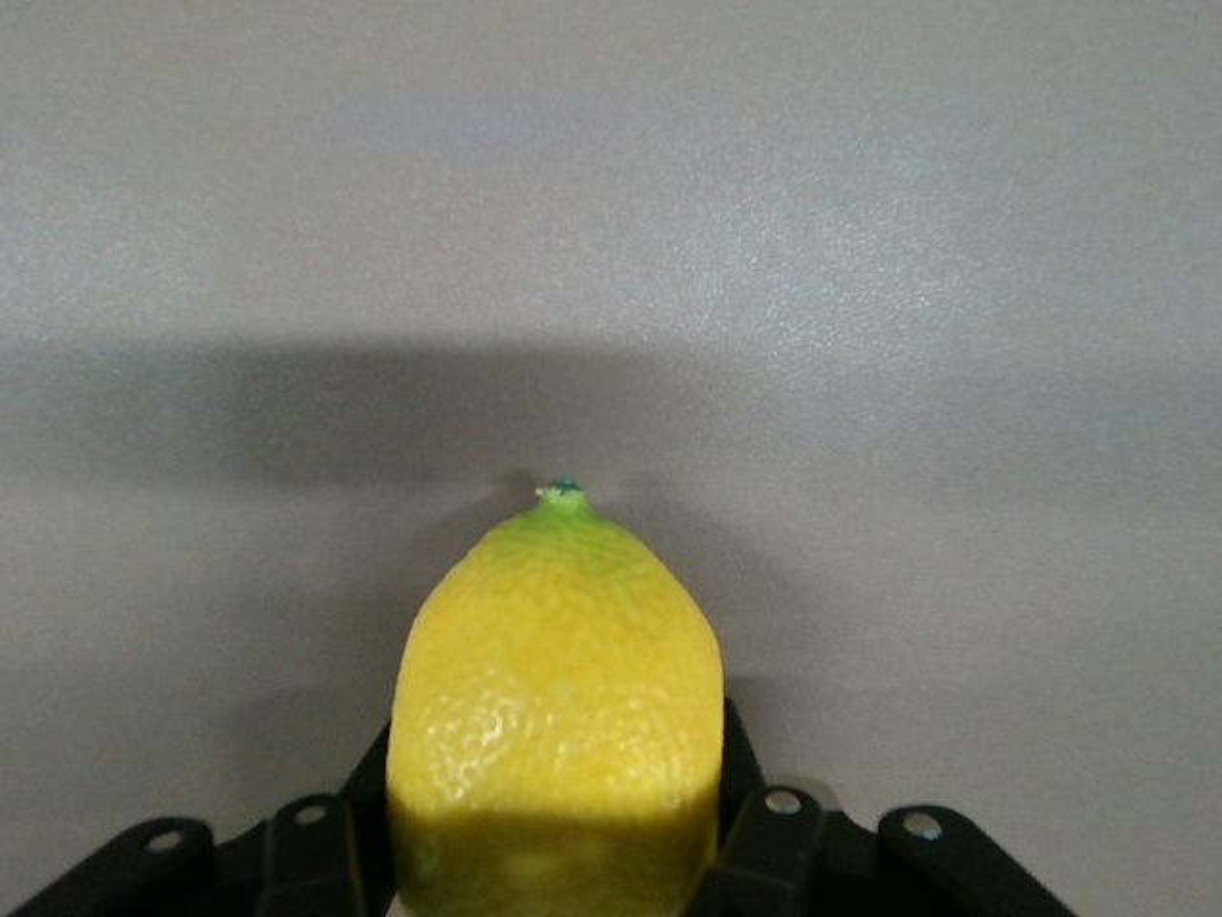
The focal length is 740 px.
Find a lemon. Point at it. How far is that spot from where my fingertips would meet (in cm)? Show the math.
Where the fingertips would meet: pixel (567, 730), depth ≈ 16.4 cm
Lemon: pixel (554, 763), depth ≈ 10.0 cm
Ahead = object depth - fingertip depth = 10.0 - 16.4 = -6.4 cm
Right of the fingertips ≈ 0.3 cm
Down from the fingertips ≈ -1.9 cm
Distance = sqrt(ahead^2 + right^2 + down^2) = sqrt((-6.4)^2 + 0.3^2 + (-1.9)^2) = 6.7 cm
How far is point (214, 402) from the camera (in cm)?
14.9
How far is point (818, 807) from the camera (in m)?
0.113
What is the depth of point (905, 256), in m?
0.145
